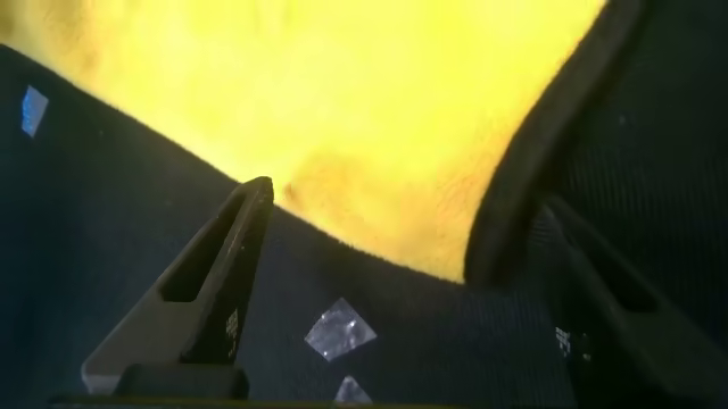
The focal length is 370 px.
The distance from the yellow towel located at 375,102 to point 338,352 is 0.094 m.
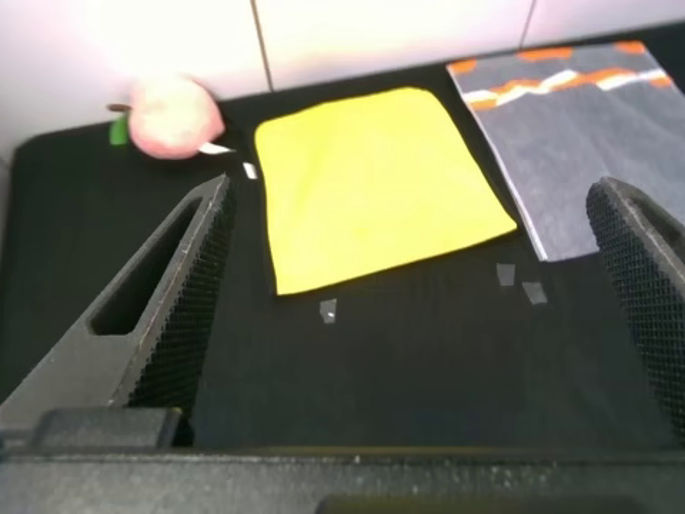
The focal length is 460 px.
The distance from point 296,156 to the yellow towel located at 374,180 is 0.111 m.
